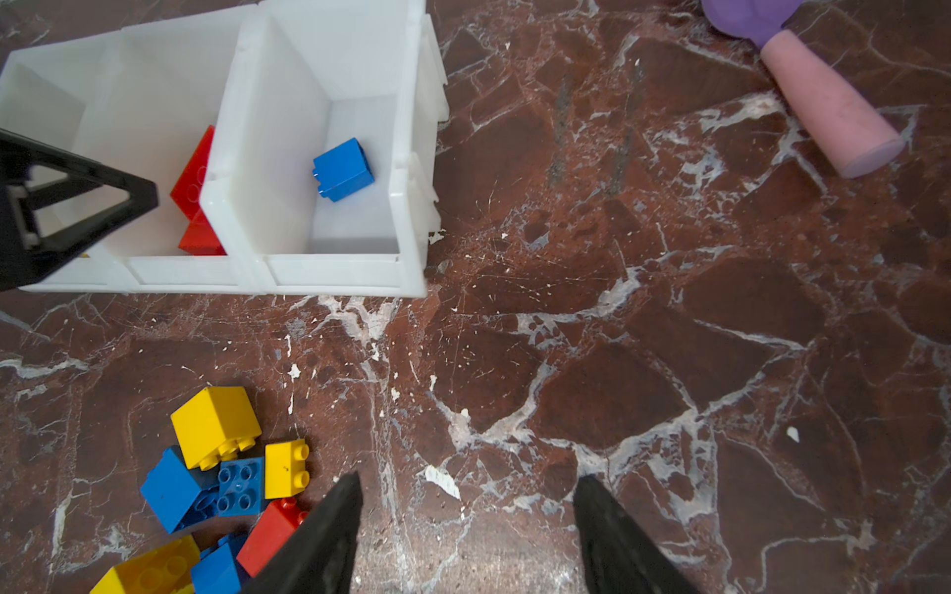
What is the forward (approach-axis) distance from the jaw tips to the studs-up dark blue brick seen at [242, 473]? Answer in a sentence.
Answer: The forward offset of the studs-up dark blue brick seen at [242, 473] from the gripper's fingertips along the gripper's axis is 86 mm.
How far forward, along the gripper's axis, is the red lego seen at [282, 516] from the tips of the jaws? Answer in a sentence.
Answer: The forward offset of the red lego seen at [282, 516] from the gripper's fingertips along the gripper's axis is 71 mm.
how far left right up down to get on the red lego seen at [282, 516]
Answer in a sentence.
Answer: Before approaching the red lego seen at [282, 516], the arm must first move 120 mm left and 127 mm down.
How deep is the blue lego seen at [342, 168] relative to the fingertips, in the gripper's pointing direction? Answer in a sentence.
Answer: The gripper's remaining advance to be level with the blue lego seen at [342, 168] is 215 mm.
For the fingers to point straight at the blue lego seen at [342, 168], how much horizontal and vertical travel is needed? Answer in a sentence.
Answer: The end effector points straight at the blue lego seen at [342, 168] after shifting 99 mm left and 56 mm up.
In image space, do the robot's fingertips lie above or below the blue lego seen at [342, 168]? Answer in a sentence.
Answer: The robot's fingertips appear below the blue lego seen at [342, 168] in the image.
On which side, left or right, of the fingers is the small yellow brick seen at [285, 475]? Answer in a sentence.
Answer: The side of the gripper that the small yellow brick seen at [285, 475] is on is the left.
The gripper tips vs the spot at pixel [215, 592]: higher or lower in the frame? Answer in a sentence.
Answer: The gripper tips are higher in the frame.
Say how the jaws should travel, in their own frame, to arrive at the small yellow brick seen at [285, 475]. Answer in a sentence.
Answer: The gripper should go 120 mm left, 109 mm down and 86 mm forward.
